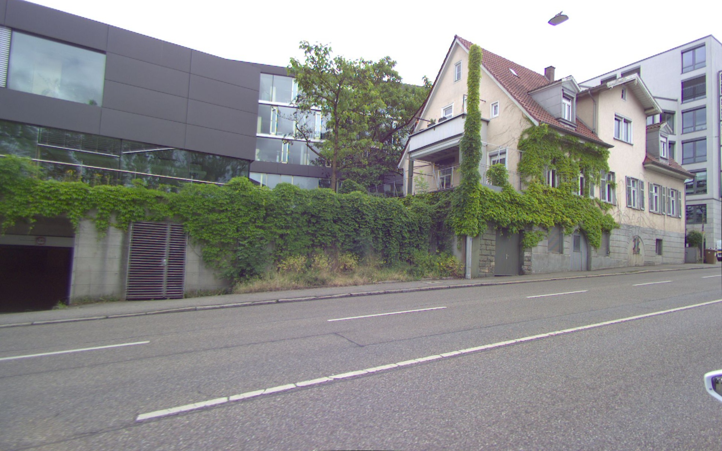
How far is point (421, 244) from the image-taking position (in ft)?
51.5

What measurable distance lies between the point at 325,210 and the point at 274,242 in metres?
2.10

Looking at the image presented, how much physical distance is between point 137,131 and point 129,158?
2.20 m

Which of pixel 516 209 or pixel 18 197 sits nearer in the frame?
pixel 18 197

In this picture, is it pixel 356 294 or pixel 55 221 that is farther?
pixel 55 221

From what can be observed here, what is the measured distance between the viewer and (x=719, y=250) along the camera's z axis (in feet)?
113

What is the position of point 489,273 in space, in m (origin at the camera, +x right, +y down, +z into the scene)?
(5.50, 1.89, 16.22)

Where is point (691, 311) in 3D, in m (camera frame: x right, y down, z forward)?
(6.51, 1.59, 7.35)

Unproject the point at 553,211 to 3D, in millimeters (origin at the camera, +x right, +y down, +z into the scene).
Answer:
(9456, -813, 18464)

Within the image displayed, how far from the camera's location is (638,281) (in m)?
13.1

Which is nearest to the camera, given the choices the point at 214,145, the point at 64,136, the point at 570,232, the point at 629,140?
the point at 64,136

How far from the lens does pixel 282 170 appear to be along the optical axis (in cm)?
3633

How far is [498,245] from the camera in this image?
16834 mm

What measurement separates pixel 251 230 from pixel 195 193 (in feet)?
6.63

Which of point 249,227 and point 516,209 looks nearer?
point 249,227

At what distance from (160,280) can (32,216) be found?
445 centimetres

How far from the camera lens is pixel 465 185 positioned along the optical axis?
1494 centimetres

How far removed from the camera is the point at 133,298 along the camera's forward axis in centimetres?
1036

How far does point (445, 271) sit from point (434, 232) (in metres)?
1.84

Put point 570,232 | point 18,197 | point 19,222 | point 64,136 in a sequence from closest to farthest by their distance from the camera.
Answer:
point 18,197, point 19,222, point 64,136, point 570,232

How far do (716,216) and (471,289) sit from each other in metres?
46.3

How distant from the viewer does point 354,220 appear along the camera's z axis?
14.0 metres

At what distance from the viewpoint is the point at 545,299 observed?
360 inches
